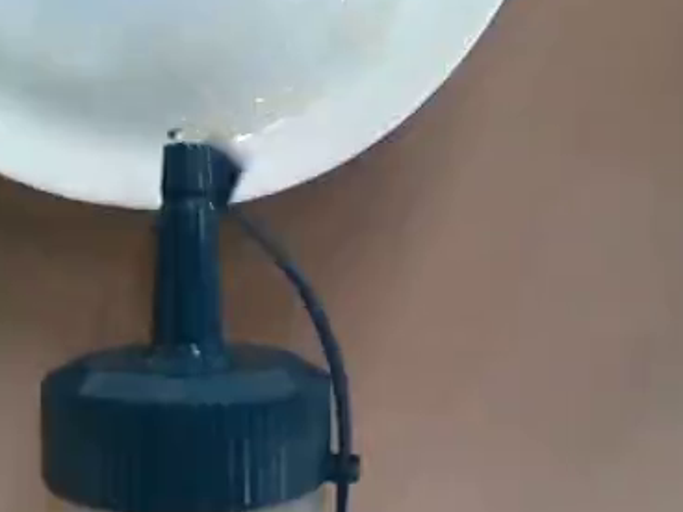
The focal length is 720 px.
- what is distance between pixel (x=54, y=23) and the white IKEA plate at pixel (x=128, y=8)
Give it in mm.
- 18 mm
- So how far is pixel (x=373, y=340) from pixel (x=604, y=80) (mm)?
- 113 mm
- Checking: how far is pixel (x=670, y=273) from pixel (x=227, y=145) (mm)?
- 207 mm
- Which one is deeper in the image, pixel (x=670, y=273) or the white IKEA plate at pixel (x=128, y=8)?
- pixel (x=670, y=273)
